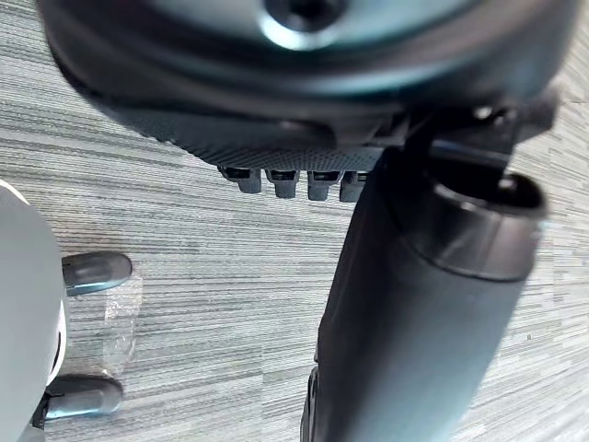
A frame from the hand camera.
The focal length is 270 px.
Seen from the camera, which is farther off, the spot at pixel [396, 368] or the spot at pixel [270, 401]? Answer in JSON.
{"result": "spot at pixel [270, 401]"}
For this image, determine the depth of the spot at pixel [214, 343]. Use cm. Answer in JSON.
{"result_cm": 57.9}
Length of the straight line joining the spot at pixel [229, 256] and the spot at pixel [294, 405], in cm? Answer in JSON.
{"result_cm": 39.3}
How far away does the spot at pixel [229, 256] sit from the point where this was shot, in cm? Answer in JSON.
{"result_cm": 59.4}
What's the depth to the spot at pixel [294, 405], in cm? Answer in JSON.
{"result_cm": 65.8}
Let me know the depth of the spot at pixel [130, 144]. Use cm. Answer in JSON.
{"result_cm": 51.4}
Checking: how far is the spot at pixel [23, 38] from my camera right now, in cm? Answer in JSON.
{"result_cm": 44.4}
